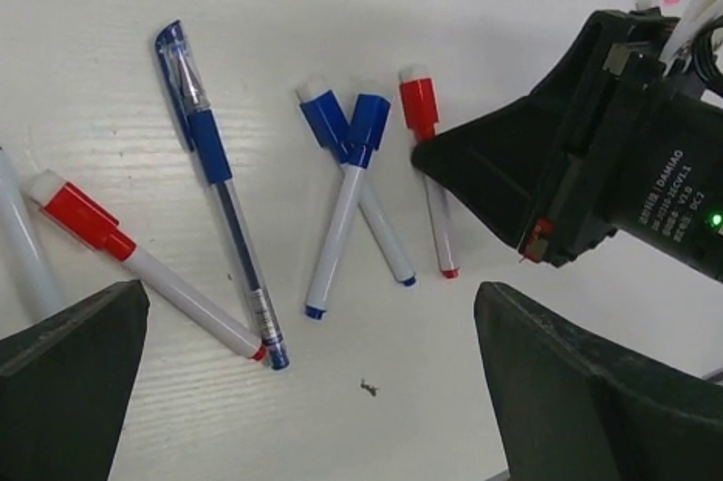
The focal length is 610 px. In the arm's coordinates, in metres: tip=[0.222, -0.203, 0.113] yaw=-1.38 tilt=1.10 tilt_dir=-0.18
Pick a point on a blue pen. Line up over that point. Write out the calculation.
Blue pen: at (183, 81)
Going straight down, the gripper lands at: (168, 290)
Gap right in the image ≈ 0.003 m
Gap up in the image ≈ 0.082 m
Image right, in the arm's axes = (cos(yaw), sin(yaw)) = (cos(-1.38), sin(-1.38)) = (0.190, -0.982)
Image up, in the arm's axes = (-sin(yaw), cos(yaw)) = (0.982, 0.190)
Move = gap right * image right + gap up * image up = 0.003 * (0.190, -0.982) + 0.082 * (0.982, 0.190) = (0.081, 0.013) m
Goal = tip + move = (0.222, -0.203) + (0.081, 0.013) = (0.303, -0.190) m
Distance to move = sqrt(0.081^2 + 0.013^2) = 0.082 m
Lined up already (within 0.02 m)? 0.082 >= 0.02, so no
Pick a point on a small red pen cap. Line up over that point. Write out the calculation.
Small red pen cap: at (417, 92)
Going straight down, the gripper lands at: (168, 290)
Gap right in the image ≈ 0.123 m
Gap up in the image ≈ 0.097 m
Image right, in the arm's axes = (cos(yaw), sin(yaw)) = (cos(-1.38), sin(-1.38)) = (0.190, -0.982)
Image up, in the arm's axes = (-sin(yaw), cos(yaw)) = (0.982, 0.190)
Move = gap right * image right + gap up * image up = 0.123 * (0.190, -0.982) + 0.097 * (0.982, 0.190) = (0.119, -0.102) m
Goal = tip + move = (0.222, -0.203) + (0.119, -0.102) = (0.341, -0.305) m
Distance to move = sqrt(0.119^2 + (-0.102)^2) = 0.157 m
Lined up already (within 0.02 m)? 0.157 >= 0.02, so no
